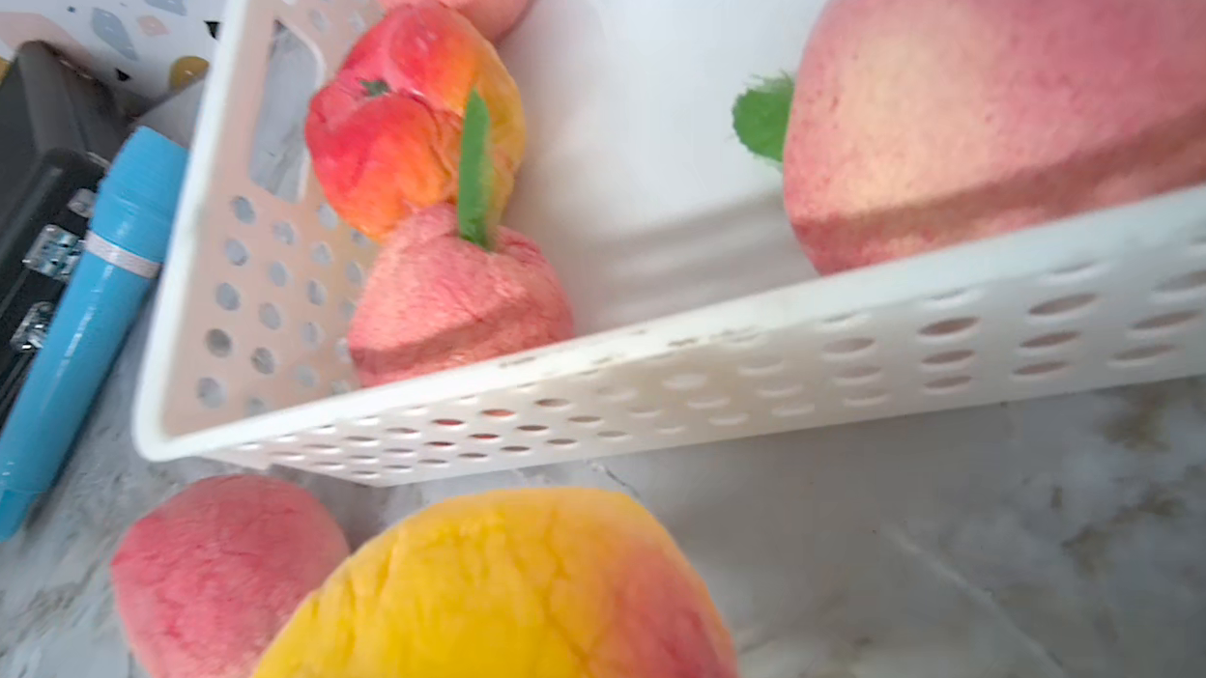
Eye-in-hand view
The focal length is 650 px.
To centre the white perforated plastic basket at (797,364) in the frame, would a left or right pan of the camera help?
Right.
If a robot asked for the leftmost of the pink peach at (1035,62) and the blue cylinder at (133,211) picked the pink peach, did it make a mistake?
Yes.
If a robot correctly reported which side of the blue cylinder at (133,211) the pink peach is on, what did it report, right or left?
Right.
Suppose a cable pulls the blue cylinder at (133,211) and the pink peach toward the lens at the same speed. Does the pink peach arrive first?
Yes.
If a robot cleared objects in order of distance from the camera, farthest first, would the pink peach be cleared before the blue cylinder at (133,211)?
No.
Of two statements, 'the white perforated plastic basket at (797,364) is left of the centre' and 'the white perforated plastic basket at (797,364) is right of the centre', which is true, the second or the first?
The second.
